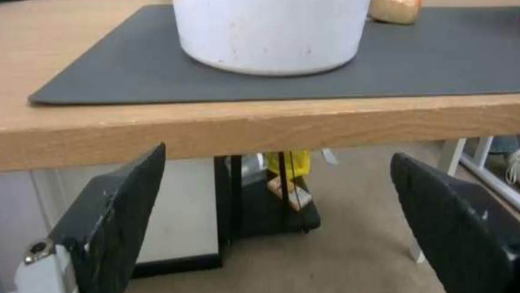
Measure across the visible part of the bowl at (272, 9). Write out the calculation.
Real size ≈ 18.4 cm
Endpoints: (174, 9), (367, 9)
Size in the image = 367 - 174 = 193 px
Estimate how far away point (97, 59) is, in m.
0.303
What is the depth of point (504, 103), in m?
0.255
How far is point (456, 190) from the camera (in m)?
0.093
